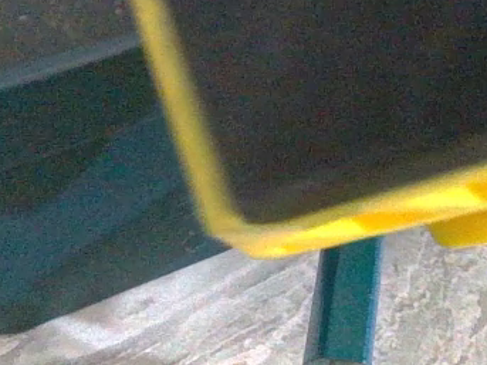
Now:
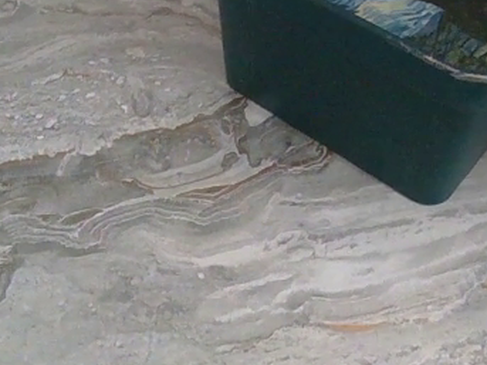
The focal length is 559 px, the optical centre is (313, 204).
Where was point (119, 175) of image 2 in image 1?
out of view
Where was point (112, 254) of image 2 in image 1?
out of view
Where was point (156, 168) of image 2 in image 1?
out of view
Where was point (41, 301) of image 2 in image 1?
out of view
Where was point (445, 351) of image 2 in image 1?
out of view
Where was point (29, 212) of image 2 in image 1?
out of view
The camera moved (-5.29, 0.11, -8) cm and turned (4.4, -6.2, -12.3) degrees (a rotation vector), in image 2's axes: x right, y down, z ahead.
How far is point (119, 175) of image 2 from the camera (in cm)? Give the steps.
Same point in image 1: out of view, so can't triangulate
Estimated depth ~ 23.7 cm
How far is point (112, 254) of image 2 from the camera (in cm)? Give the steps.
Same point in image 1: out of view, so can't triangulate
Estimated depth ~ 21.6 cm
